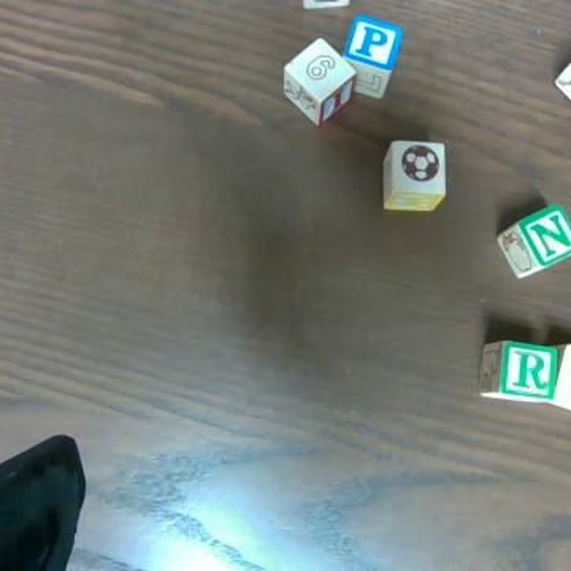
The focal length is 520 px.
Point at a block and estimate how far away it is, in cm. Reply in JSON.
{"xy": [319, 73], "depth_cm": 28.9}
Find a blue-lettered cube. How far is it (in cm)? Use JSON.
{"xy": [376, 37], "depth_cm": 29.6}
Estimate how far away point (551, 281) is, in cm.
31.0
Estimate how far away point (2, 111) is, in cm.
30.1
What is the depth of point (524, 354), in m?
0.27
